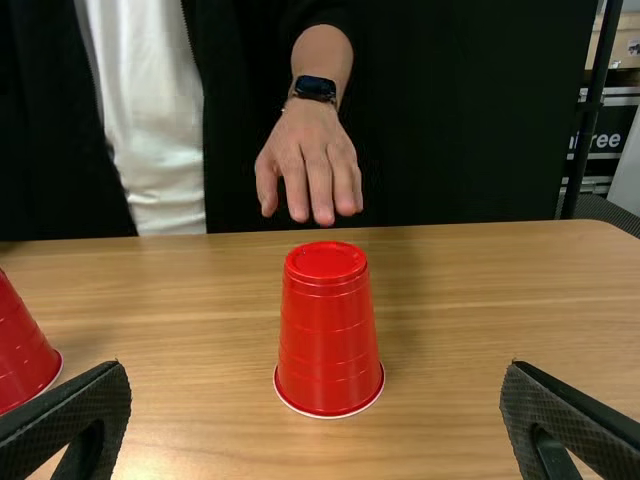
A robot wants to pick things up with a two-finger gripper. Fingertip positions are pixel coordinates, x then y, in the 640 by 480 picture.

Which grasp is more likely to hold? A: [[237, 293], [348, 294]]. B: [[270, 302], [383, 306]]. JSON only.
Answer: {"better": "B", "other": "finger_hits_object"}

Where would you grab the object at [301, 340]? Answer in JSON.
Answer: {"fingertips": [[269, 299], [384, 296]]}

